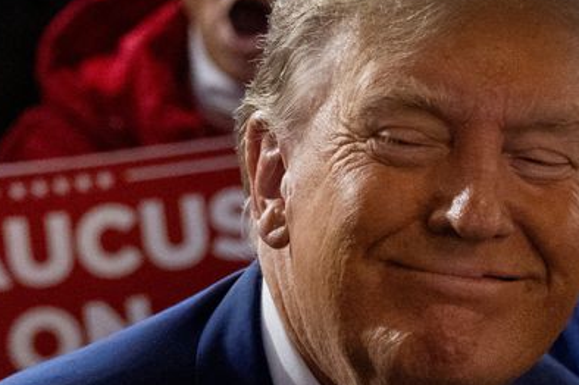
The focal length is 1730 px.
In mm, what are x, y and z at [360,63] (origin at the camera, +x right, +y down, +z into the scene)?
(65, -117, 1571)

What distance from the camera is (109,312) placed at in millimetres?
2760

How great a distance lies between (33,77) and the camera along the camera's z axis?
3195 millimetres

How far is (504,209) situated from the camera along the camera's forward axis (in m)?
1.54

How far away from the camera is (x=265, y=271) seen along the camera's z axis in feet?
5.59

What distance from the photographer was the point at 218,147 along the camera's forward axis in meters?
2.83

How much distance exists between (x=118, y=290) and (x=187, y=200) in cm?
18

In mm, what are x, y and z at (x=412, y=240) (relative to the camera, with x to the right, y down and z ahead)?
(109, 42, 1528)

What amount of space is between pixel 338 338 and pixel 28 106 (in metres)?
1.72

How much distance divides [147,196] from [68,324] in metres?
0.24

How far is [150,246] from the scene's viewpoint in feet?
9.14

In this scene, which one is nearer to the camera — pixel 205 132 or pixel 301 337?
pixel 301 337

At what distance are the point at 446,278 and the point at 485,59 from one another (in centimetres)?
20

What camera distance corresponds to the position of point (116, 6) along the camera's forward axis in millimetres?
3294

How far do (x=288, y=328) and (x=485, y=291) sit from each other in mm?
223

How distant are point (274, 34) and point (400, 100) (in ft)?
0.67

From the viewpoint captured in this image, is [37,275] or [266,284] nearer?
[266,284]

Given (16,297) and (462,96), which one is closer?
(462,96)

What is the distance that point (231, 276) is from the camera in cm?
186

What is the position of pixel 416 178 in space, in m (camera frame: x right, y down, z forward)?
(0.11, -0.01, 1.53)

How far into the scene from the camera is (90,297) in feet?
9.01
